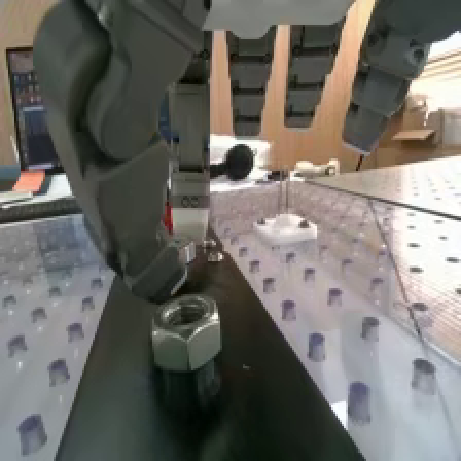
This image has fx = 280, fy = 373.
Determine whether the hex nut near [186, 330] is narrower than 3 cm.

Yes

